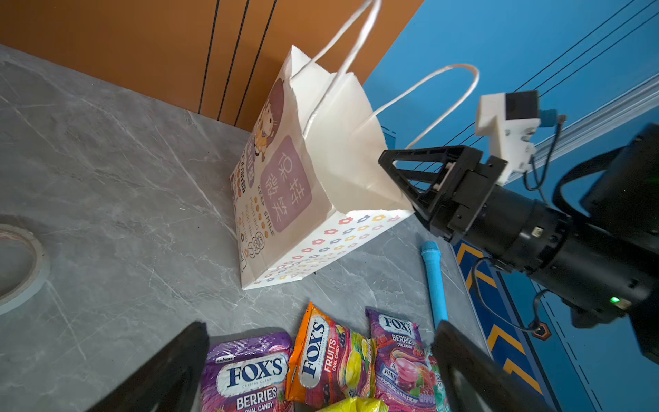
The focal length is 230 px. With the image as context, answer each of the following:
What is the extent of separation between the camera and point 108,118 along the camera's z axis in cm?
38.0

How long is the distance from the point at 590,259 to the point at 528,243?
3.7 cm

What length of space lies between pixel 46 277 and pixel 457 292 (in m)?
0.865

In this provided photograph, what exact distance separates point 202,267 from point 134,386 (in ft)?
1.106

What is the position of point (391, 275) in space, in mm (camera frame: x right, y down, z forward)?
(154, 161, 587)

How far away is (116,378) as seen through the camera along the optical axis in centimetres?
26.5

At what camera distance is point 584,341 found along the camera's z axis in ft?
1.966

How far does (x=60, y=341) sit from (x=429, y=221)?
0.419 meters

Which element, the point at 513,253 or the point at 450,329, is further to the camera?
the point at 513,253

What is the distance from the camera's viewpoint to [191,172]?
1.376 feet

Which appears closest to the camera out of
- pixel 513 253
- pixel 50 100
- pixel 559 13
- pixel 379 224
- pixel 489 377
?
pixel 489 377

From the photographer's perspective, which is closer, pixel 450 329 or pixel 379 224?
pixel 450 329

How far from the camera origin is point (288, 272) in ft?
1.178

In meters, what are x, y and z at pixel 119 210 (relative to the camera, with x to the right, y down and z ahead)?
(-0.311, 0.007, 0.335)

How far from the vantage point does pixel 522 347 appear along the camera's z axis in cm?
68.9

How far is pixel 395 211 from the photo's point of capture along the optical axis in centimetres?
25.0

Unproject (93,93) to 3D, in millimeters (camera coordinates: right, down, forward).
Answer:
(-406, -181, 384)

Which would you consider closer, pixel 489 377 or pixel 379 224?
pixel 489 377

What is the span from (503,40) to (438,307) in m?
0.558

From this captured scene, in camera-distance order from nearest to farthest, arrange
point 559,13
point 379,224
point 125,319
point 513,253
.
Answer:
point 513,253 < point 379,224 < point 125,319 < point 559,13

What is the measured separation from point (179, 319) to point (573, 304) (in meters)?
0.434

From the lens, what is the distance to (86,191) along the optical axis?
32.3 centimetres

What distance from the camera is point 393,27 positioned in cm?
38.8
